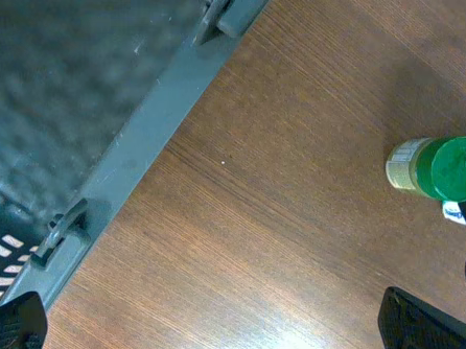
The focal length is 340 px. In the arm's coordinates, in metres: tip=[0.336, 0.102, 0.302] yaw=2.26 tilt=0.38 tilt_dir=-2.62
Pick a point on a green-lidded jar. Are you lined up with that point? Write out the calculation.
Green-lidded jar: at (438, 167)
Where the gripper would land: (196, 196)
Gap right in the picture ≈ 0.241 m
Gap up in the picture ≈ 0.039 m
Picture right, in the arm's axes = (cos(yaw), sin(yaw)) = (cos(2.26), sin(2.26)) = (-0.636, 0.772)
Picture up, in the arm's axes = (-sin(yaw), cos(yaw)) = (-0.772, -0.636)
Move = gap right × picture right + gap up × picture up = 0.241 × (-0.636, 0.772) + 0.039 × (-0.772, -0.636) = (-0.183, 0.161) m
New position = tip + move = (0.336, 0.102) + (-0.183, 0.161) = (0.153, 0.263) m
Distance to move = √((-0.183)² + 0.161²) = 0.244 m
Lined up (within 0.02 m)? 0.244 ≥ 0.02, so no
